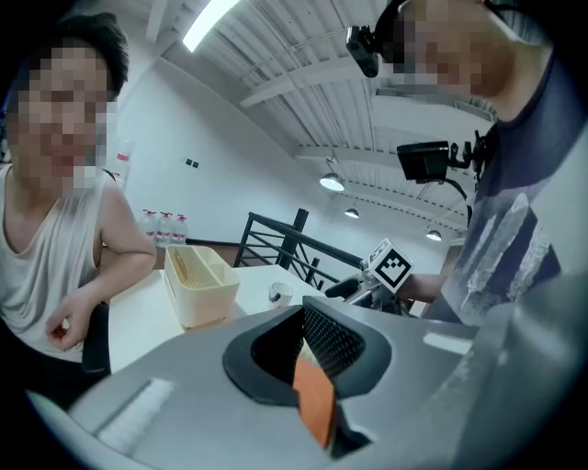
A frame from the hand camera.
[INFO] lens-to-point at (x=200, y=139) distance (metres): 1.61
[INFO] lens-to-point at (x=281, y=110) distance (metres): 2.01
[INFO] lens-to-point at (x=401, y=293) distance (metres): 0.22
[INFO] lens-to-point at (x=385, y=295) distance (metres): 0.21
